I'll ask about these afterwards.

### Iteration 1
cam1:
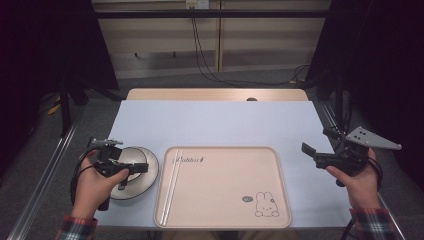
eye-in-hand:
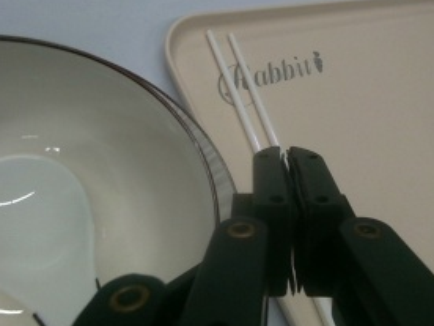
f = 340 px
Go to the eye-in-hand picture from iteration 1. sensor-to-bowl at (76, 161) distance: 18 cm
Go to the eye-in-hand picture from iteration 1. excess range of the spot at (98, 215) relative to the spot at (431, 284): 12 cm

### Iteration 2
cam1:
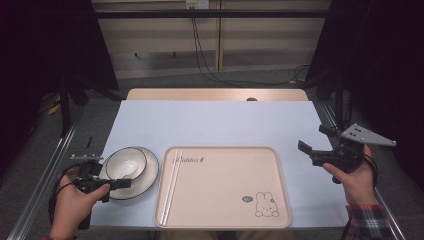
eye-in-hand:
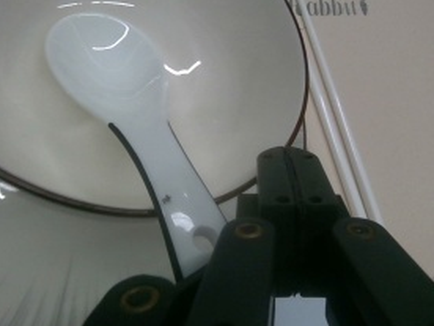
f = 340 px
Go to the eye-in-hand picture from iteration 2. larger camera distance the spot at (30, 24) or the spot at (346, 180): The spot at (346, 180)
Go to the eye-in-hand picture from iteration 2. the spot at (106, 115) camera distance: 16 cm
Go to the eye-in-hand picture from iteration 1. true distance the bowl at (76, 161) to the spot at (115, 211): 3 cm
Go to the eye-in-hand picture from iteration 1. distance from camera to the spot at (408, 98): 29 cm
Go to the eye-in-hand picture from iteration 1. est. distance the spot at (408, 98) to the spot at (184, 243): 25 cm
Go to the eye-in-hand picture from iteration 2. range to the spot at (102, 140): 17 cm
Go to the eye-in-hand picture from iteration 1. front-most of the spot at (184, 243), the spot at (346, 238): The spot at (346, 238)
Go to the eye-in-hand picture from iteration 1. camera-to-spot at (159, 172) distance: 17 cm
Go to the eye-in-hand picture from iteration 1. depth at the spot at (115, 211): 17 cm
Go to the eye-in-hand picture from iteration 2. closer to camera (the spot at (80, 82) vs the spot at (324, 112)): The spot at (80, 82)
